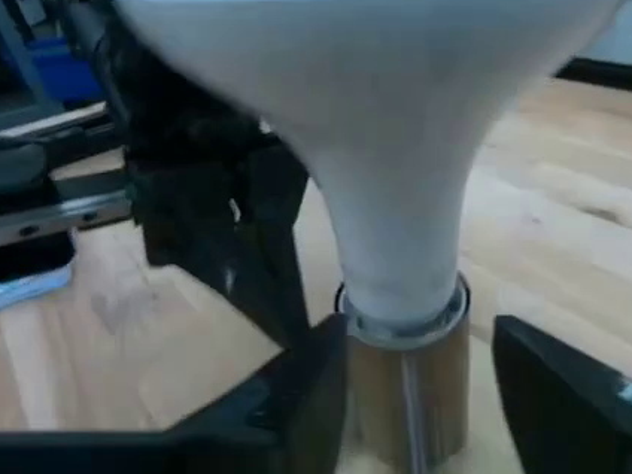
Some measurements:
The camera depth at pixel (321, 158) is 9.0 cm.
Between pixel (342, 225) and pixel (513, 230), the one closer to the camera is pixel (342, 225).
Between pixel (242, 364) and pixel (377, 187), the nearer to the camera turns out to be pixel (377, 187).
In camera coordinates, pixel (109, 133) has a depth of 47.6 cm.
The segment joining pixel (242, 364) and pixel (227, 70) has a length of 17.9 cm.
Pixel (227, 70) has a depth from the camera of 7.4 cm.
